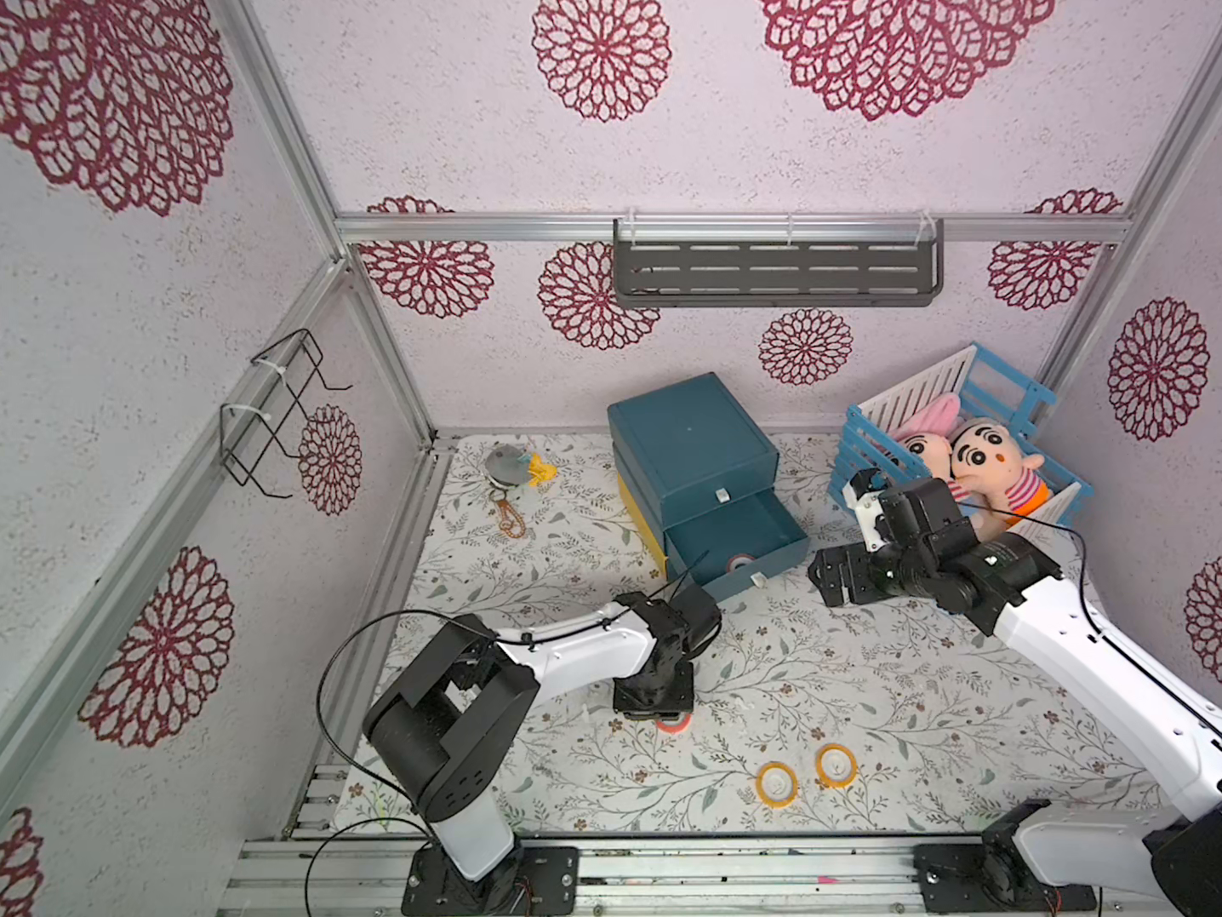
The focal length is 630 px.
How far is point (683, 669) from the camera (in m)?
0.826
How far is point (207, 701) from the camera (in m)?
0.728
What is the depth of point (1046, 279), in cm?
105.3
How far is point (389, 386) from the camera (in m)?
1.154
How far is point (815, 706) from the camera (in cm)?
89.7
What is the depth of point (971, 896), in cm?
74.3
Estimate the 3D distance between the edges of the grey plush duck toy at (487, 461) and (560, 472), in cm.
13.3
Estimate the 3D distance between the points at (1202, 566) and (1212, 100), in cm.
60.0
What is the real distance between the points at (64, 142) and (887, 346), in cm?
108.5
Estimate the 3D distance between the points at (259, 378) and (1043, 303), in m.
1.191
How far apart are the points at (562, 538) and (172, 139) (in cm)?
69.6
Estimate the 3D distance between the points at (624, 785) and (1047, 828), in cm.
49.1
